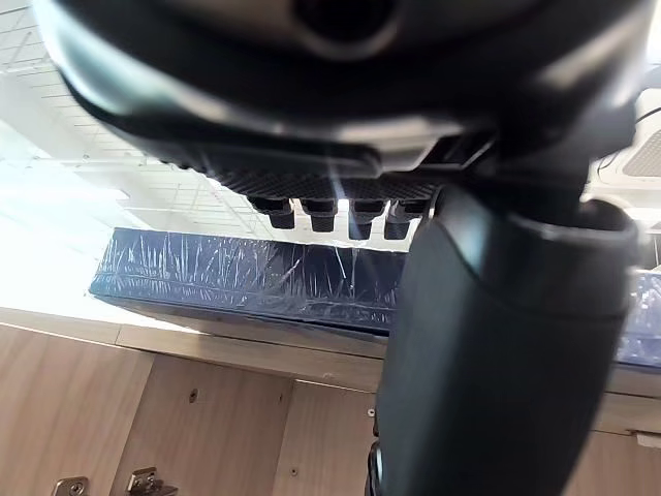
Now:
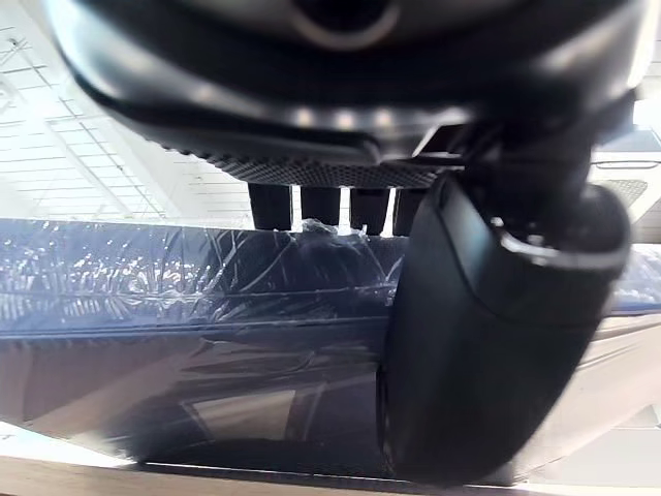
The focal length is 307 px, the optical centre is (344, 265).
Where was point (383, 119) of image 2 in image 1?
moved
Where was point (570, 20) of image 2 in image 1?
on the gripper
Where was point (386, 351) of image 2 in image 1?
on the gripper
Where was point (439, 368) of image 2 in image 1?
on the gripper
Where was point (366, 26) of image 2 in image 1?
on the gripper
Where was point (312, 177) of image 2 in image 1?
on the gripper
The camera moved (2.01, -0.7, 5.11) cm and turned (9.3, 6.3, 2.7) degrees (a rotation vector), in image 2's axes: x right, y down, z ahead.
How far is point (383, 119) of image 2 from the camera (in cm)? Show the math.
In image 1: it moved, so can't triangulate
Depth: about 4.6 cm
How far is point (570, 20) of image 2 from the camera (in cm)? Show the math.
In image 1: it moves with the camera, so can't triangulate
Depth: about 3.7 cm
